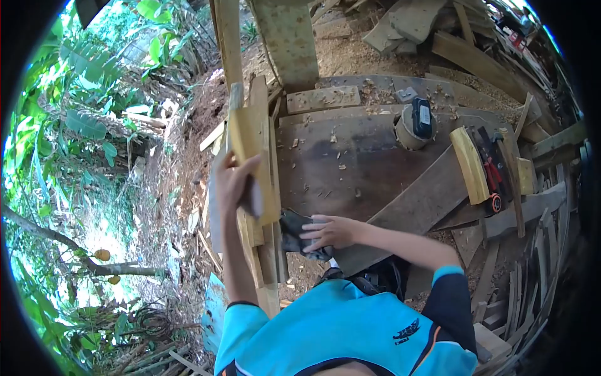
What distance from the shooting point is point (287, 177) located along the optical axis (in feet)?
1.725

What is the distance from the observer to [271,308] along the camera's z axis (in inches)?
17.70

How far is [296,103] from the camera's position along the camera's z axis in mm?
627

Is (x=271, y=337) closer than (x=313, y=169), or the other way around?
(x=271, y=337)

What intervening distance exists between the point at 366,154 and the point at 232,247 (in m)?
0.394

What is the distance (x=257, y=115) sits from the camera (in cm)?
50.7

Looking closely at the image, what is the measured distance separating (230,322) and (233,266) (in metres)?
0.106

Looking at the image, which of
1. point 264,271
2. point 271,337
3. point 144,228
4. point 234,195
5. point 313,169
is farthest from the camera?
point 144,228

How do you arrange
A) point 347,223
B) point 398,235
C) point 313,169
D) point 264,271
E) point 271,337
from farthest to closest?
1. point 313,169
2. point 264,271
3. point 347,223
4. point 398,235
5. point 271,337

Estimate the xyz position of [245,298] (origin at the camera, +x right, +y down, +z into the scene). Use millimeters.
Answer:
(-103, 209, 328)

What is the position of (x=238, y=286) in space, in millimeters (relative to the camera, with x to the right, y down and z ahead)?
(-113, 180, 323)

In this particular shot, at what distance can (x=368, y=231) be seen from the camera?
15.05 inches

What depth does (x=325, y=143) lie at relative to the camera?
51.2 centimetres

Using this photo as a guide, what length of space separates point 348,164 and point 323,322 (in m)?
0.379

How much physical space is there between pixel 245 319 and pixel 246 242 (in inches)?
8.16

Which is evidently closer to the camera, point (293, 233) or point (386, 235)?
point (386, 235)

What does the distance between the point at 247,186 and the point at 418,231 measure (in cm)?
40.9

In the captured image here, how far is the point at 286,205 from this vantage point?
0.517 metres

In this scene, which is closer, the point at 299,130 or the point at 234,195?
the point at 234,195

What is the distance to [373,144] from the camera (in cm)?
48.2

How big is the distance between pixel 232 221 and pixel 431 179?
18.83 inches

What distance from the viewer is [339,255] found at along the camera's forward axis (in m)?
0.441

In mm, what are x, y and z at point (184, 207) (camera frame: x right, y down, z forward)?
(-1957, 267, 2906)
